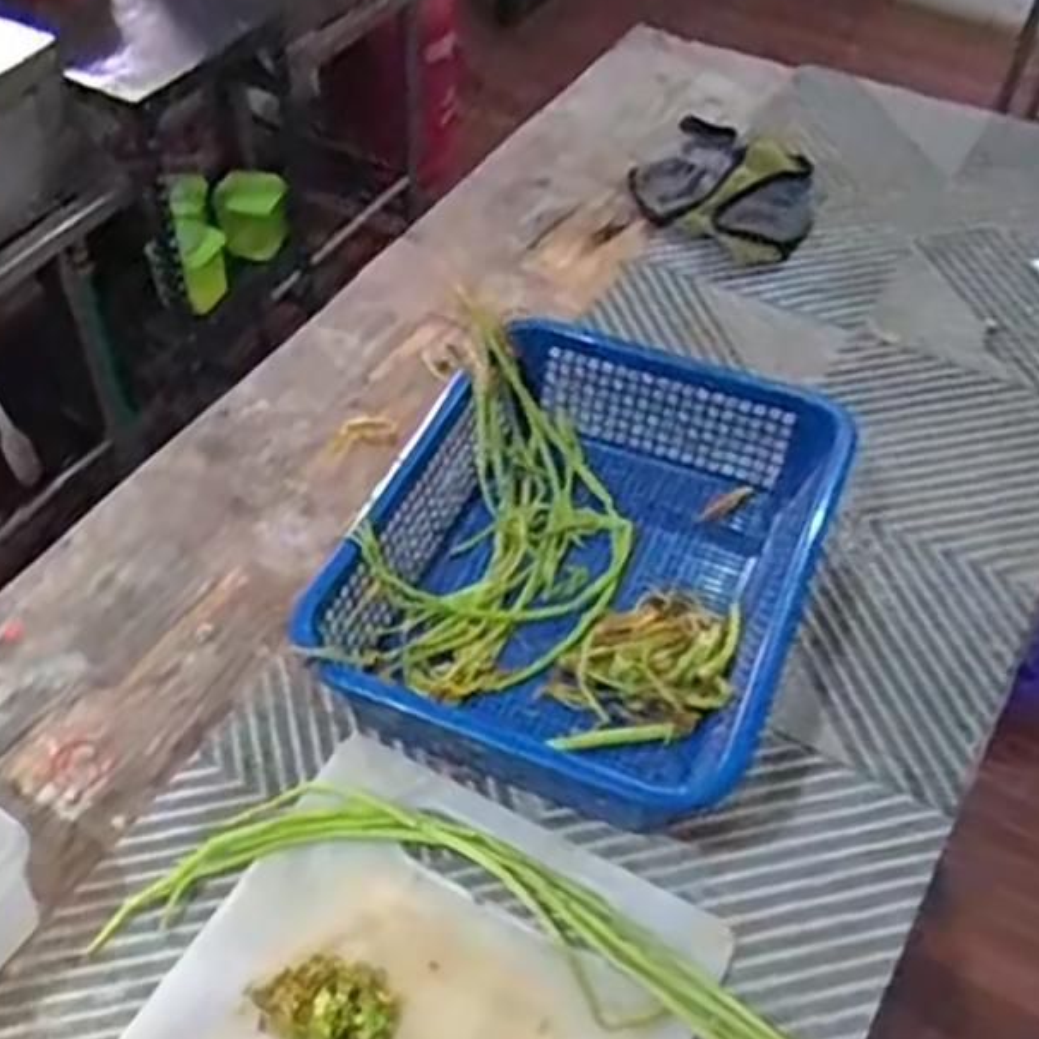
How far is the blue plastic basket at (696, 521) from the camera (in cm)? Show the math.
Endpoints: (300, 592), (759, 744)
Real span ≈ 30.3 cm
Apparent span = √((759 - 300)² + (744 - 592)²) = 484 px
Focal length ≈ 1190 px
Depth = focal length · real span / apparent span = 1190 · 30.3 / 484 = 74.5 cm
